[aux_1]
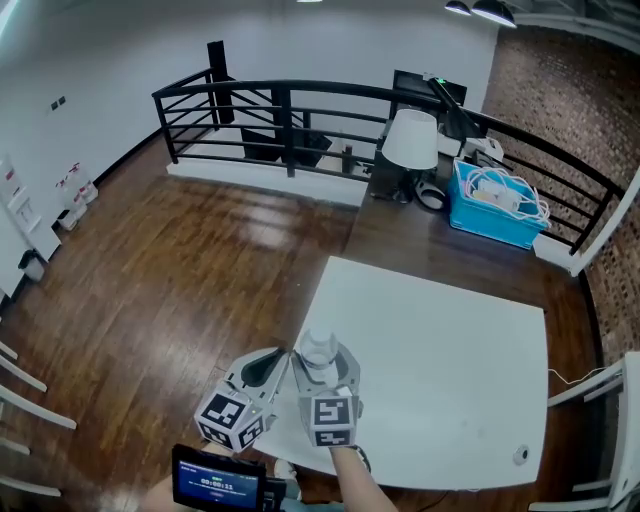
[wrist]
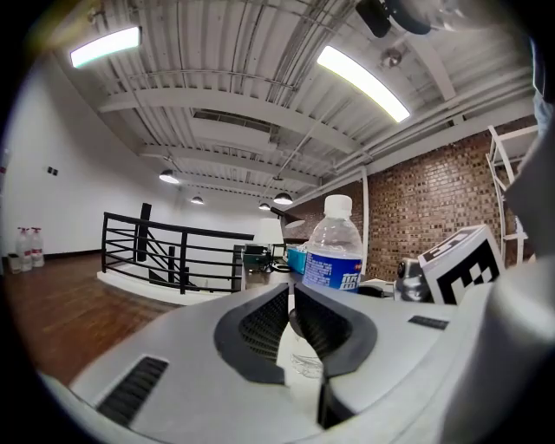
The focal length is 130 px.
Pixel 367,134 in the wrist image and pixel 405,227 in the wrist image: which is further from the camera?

Pixel 367,134 in the wrist image

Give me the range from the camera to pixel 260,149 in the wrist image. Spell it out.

Two hundred thirty-nine centimetres

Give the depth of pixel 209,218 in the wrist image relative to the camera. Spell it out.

Four hundred fifty-four centimetres

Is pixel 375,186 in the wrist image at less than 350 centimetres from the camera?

Yes

